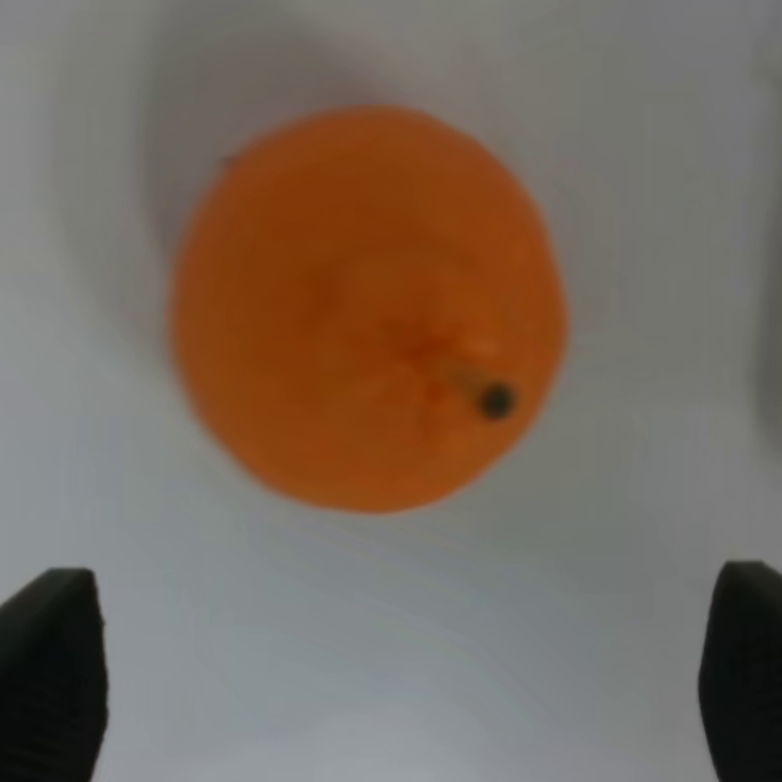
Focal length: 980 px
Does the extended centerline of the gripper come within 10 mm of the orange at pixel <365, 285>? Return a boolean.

false

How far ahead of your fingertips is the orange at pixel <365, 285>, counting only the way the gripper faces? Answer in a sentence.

Moving straight along its axis, the tool tip reaches the level of the orange at pixel <365, 285> after 0.077 m.

